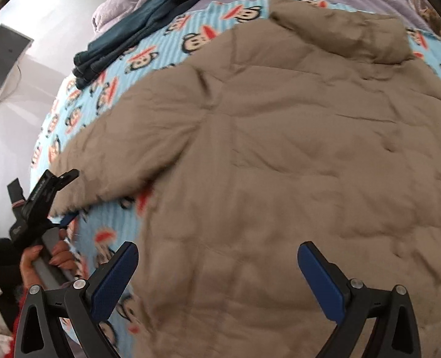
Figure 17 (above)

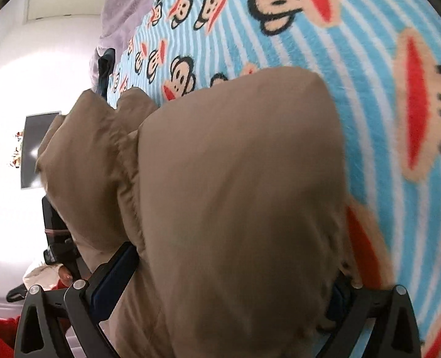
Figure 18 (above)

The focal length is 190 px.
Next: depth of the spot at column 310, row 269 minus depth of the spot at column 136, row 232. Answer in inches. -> Approx. -1.6 inches
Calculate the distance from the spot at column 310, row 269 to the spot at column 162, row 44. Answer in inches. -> Approx. 12.2 inches
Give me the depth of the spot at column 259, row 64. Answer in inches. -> Approx. 4.0 inches
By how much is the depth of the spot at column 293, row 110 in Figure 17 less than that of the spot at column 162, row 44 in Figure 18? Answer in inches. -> 3.0 inches
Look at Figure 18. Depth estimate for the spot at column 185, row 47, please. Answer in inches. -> Approx. 6.7 inches
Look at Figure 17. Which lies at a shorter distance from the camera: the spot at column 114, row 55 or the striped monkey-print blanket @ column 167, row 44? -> The striped monkey-print blanket @ column 167, row 44
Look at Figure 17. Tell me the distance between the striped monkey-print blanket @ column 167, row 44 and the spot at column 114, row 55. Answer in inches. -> Approx. 6.4 inches
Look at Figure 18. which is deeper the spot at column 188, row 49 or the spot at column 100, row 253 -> The spot at column 188, row 49
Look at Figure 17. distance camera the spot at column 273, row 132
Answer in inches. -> Approx. 5.7 inches
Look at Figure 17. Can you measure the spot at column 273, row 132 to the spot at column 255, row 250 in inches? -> Approx. 3.6 inches
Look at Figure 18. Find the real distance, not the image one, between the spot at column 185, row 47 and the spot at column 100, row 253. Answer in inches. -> Approx. 8.7 inches
